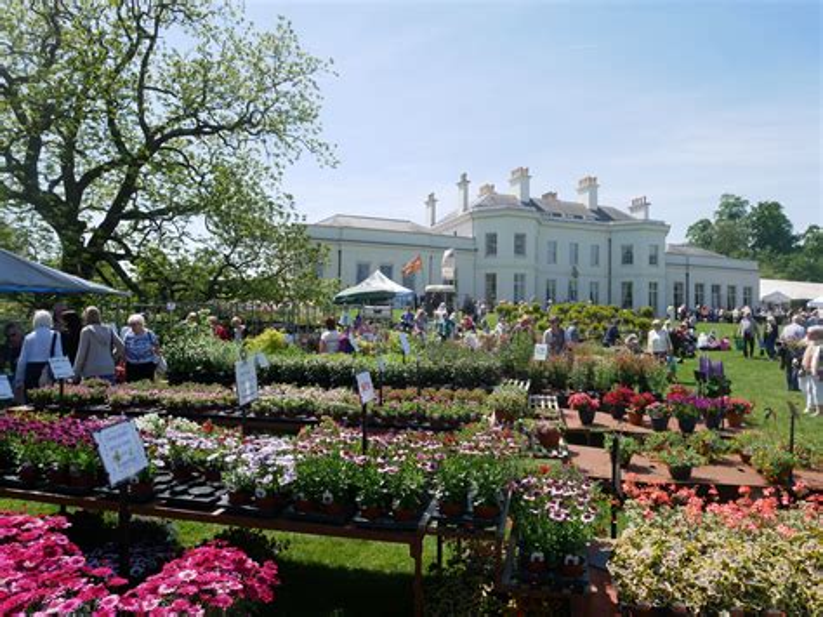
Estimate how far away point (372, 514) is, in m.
3.652
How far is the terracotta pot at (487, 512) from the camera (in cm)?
357.0
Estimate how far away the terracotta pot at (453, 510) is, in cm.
363.7
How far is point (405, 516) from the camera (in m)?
3.584
